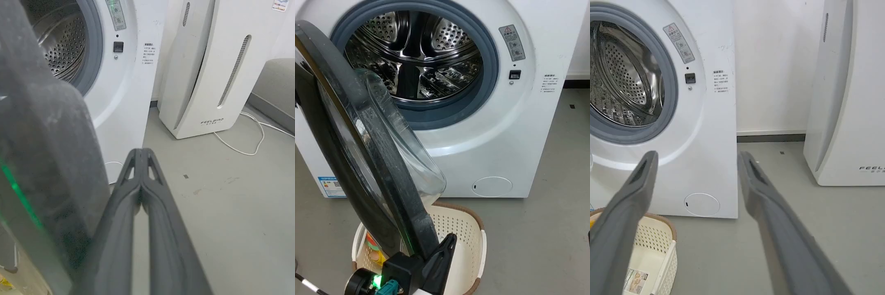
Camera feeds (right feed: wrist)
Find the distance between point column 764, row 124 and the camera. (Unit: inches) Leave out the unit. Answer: 41.4
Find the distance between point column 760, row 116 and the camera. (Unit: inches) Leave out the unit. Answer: 40.4
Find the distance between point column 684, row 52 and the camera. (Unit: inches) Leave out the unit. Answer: 16.0
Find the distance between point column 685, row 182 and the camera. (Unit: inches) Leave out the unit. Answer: 22.8
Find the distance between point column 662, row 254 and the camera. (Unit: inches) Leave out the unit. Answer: 22.2
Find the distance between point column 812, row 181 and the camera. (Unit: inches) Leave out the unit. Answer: 34.2
